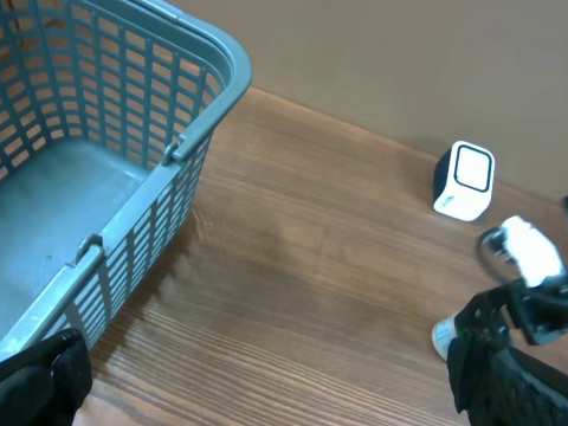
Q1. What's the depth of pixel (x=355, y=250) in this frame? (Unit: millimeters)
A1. The z-distance from the camera to pixel (x=355, y=250) is 637 mm.

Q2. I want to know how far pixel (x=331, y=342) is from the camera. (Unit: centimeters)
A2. The camera is separated from pixel (x=331, y=342) by 53.8 cm.

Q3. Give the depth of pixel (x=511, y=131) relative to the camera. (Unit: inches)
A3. Seen from the camera, pixel (x=511, y=131) lies at a depth of 29.3 in.

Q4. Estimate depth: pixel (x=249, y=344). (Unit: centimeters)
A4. The z-distance from the camera to pixel (x=249, y=344) is 50.7 cm.

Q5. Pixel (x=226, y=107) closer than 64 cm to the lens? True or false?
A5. True

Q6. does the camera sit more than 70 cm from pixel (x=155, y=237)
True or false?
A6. False

